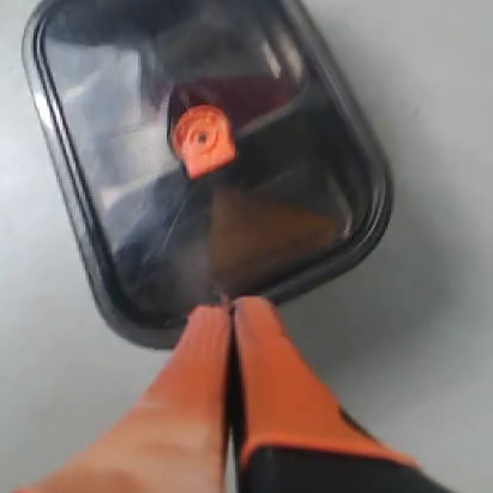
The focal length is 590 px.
Quick one: depth of the lid (cm)? Just the number. 29.3
What's the grasp width for the small orange valve (cm)? Just the number. 3.0
